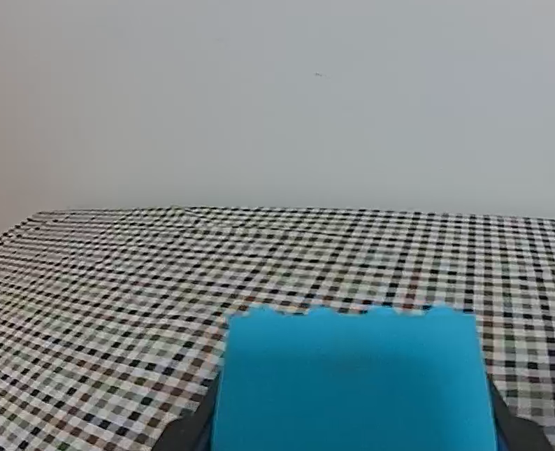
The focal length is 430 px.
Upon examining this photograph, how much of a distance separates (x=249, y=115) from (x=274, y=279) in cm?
18.5

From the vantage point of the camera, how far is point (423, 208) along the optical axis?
1.378ft

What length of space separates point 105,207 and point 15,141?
8.23 inches

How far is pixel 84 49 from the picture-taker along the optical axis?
469mm

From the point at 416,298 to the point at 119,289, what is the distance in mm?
253

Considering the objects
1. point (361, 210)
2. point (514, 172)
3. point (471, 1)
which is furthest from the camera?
point (361, 210)

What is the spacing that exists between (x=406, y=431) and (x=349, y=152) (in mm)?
361

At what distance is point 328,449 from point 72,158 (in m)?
0.57

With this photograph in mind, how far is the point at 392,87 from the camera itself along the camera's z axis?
14.84 inches

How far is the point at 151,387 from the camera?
0.25m

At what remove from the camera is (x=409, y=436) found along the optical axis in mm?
81

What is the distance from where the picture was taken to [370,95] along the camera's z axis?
38.7cm

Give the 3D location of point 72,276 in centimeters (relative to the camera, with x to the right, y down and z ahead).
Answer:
(-21.3, 4.7, 40.4)

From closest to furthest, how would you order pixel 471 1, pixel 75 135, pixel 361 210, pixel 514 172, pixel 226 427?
pixel 226 427
pixel 471 1
pixel 514 172
pixel 361 210
pixel 75 135

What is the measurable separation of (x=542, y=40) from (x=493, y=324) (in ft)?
0.85

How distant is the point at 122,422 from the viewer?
0.22m

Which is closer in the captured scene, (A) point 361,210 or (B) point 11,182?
(A) point 361,210

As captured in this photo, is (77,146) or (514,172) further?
(77,146)

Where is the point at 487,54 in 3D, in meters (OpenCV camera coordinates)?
(0.180, -0.158, 0.331)

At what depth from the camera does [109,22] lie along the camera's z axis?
0.44 meters

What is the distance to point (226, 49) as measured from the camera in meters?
0.41

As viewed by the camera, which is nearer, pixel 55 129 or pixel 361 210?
pixel 361 210

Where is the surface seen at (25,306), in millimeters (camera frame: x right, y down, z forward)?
(-250, 70, 363)
